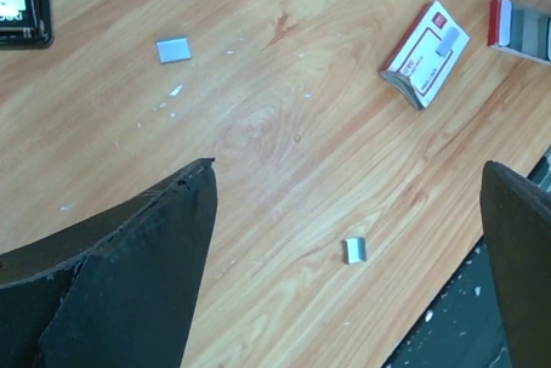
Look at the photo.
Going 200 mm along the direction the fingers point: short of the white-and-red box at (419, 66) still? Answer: no
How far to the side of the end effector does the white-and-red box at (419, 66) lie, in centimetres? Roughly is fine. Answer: right 5 cm
